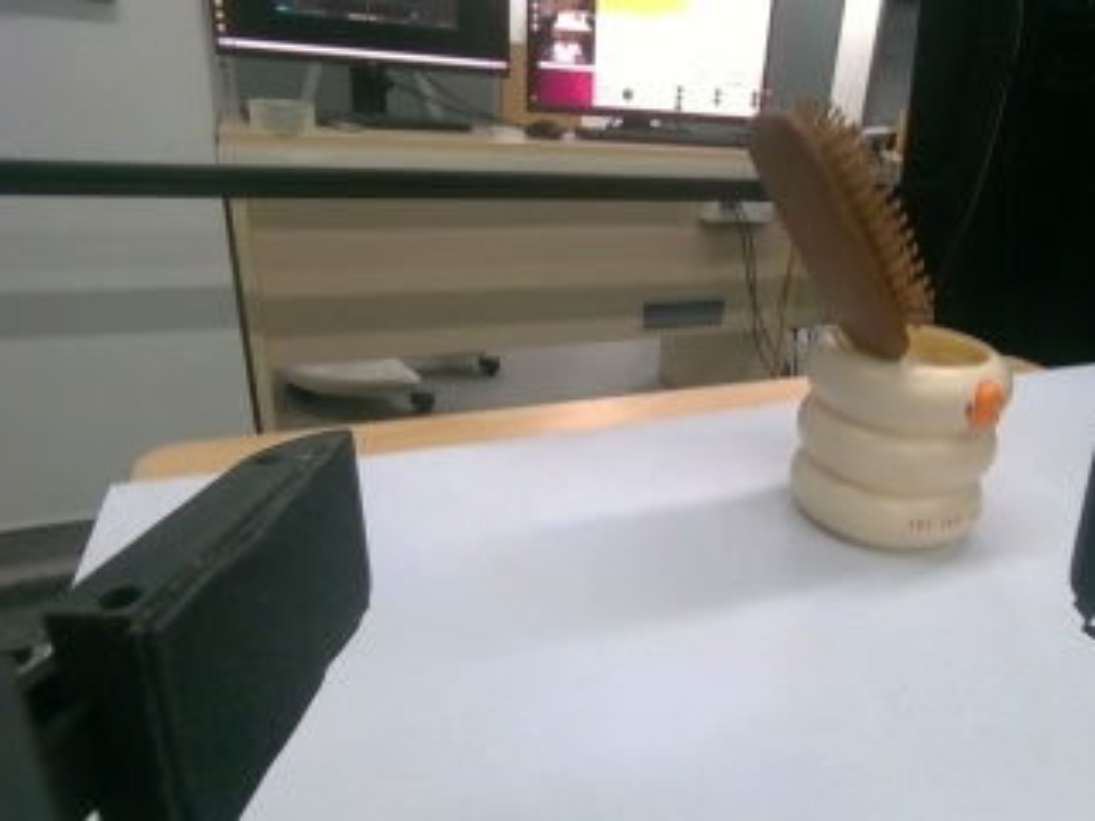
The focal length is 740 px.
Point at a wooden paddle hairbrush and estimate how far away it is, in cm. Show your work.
Pixel: (840, 213)
Edge pixels: (788, 112), (908, 342)
Size in the image = √((908 - 788)² + (342 - 112)²) = 259 px
True size ≈ 11.6 cm
Depth = focal length · true size / size in the image = 740 · 11.6 / 259 = 33.1 cm
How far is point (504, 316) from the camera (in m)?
1.55
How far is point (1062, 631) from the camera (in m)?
0.33
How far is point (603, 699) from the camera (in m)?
0.27
